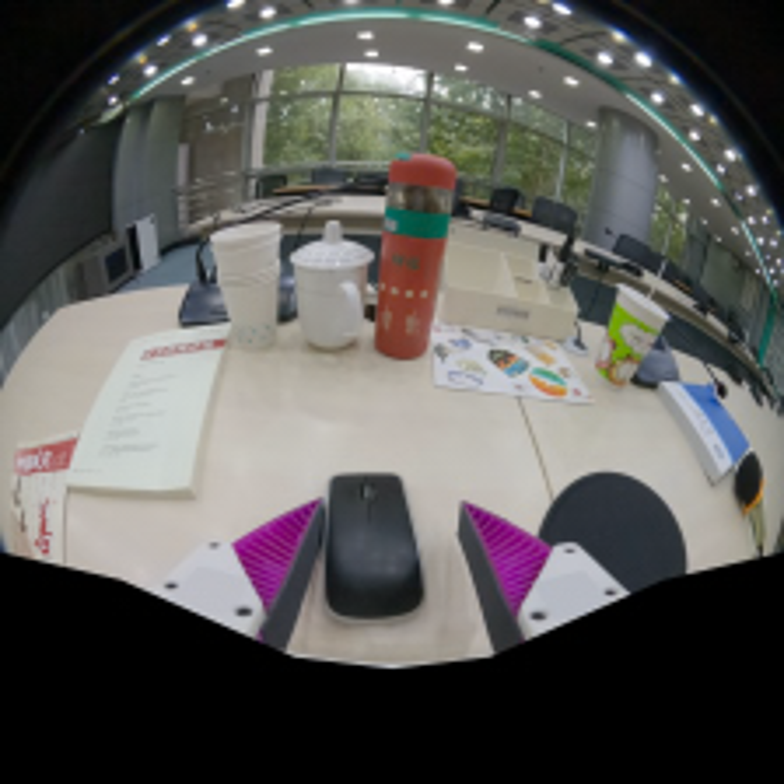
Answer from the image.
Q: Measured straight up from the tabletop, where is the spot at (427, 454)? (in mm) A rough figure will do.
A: 0
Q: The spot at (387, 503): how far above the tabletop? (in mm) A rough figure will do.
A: 28
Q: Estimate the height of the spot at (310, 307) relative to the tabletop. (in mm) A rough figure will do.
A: 58
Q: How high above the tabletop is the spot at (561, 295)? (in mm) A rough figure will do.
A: 65
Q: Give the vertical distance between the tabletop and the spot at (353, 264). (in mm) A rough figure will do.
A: 107
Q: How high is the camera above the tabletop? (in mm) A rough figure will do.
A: 203
